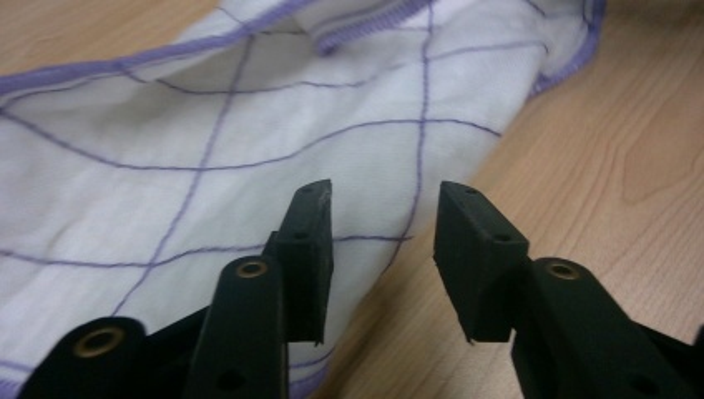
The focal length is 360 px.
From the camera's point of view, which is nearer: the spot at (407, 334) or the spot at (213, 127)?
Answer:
the spot at (407, 334)
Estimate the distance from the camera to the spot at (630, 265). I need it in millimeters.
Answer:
127 mm
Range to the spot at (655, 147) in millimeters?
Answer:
150 mm
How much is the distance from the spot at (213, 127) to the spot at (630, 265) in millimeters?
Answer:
179 mm
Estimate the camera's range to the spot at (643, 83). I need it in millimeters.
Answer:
166 mm
